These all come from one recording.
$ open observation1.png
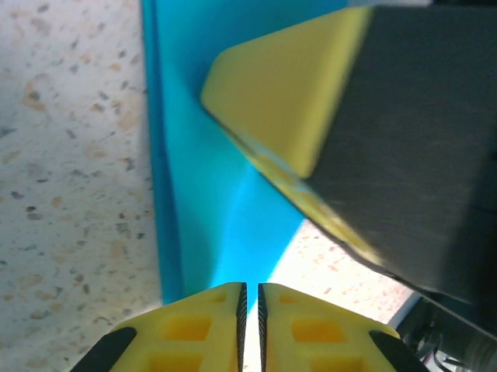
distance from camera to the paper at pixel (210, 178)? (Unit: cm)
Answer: 9.9 centimetres.
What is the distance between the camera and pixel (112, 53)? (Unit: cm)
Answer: 7.1 centimetres.
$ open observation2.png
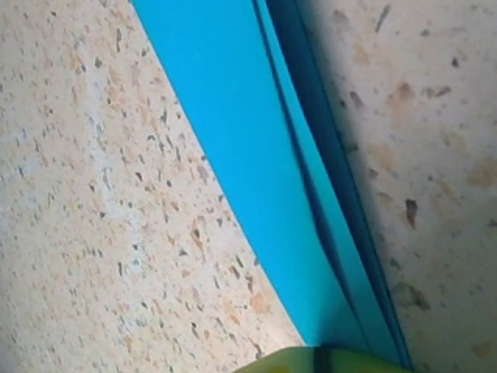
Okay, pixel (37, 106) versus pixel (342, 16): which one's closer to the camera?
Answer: Pixel (342, 16).
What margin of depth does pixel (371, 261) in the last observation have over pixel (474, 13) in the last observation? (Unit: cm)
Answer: 2.2 centimetres.
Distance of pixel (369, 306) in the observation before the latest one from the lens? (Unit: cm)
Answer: 24.1 centimetres.
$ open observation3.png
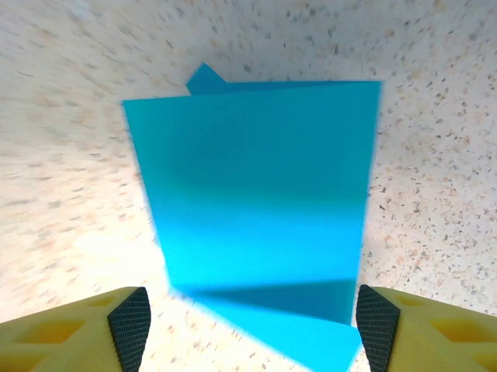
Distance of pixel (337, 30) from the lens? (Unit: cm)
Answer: 14.8 centimetres.
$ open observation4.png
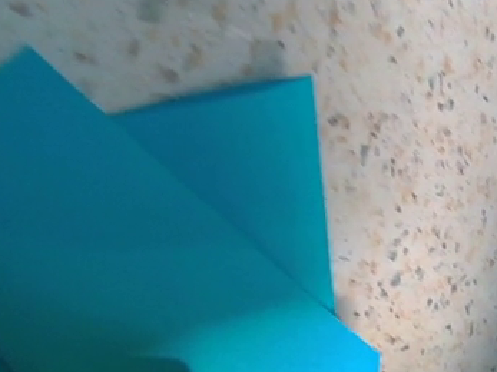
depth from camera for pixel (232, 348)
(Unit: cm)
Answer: 10.0 centimetres.
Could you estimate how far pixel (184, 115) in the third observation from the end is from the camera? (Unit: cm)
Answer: 11.3 centimetres.
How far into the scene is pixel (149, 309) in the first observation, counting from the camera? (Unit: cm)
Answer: 9.5 centimetres.
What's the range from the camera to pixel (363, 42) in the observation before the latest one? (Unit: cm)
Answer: 15.0 centimetres.
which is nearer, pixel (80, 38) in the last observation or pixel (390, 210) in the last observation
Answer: Pixel (80, 38) in the last observation.
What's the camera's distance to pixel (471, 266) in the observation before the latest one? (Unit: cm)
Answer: 18.4 centimetres.
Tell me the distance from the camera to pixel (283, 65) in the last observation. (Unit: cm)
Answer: 10.0 centimetres.
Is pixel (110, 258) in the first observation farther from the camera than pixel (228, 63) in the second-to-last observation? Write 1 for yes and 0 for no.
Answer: 0
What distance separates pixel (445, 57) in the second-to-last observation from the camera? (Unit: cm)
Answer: 15.4 centimetres.
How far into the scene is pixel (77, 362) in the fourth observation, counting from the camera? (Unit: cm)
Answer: 8.2 centimetres.
